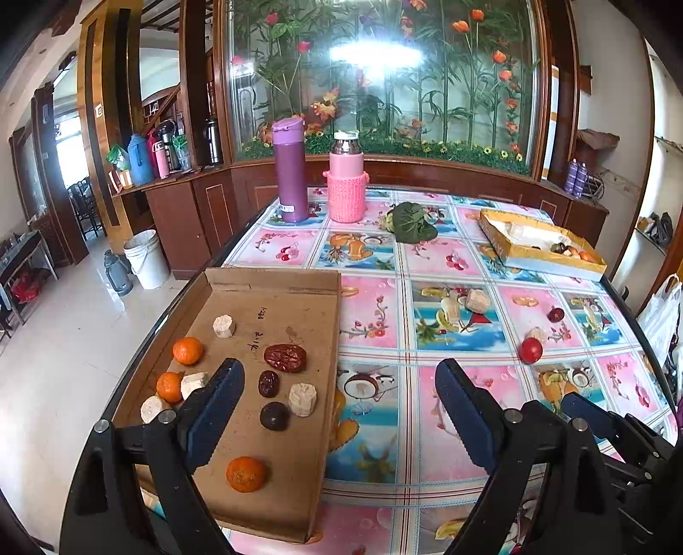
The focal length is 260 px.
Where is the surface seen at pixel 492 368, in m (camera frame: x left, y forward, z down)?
(-0.172, 0.251, 0.091)

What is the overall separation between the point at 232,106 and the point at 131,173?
32.59 inches

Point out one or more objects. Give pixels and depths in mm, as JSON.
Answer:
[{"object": "purple flask", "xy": [290, 171], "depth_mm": 483}, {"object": "brown cardboard tray", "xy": [295, 282], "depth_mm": 347}, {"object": "green leafy vegetable", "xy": [412, 222], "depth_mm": 467}, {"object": "red tomato", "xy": [530, 350], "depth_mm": 239}, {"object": "pink knitted bottle", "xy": [347, 179], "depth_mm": 473}]

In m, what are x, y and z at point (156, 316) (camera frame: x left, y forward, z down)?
(1.179, 1.377, 0.187)

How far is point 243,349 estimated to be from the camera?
0.280 meters

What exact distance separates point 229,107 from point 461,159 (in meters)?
1.317

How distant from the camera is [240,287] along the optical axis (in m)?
0.361

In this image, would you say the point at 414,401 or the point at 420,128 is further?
the point at 420,128

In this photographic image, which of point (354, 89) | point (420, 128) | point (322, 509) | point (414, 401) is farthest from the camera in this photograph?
point (420, 128)

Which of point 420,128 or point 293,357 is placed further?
point 420,128

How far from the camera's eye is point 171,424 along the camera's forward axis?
0.064 meters

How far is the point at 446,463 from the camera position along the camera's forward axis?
0.176 metres

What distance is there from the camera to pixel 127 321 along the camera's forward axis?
4.368 feet

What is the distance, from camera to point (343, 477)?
17.4cm

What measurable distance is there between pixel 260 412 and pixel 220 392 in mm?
141

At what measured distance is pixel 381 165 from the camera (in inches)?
48.29

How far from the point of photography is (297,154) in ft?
1.533

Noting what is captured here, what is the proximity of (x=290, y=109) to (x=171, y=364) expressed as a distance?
137.9 centimetres
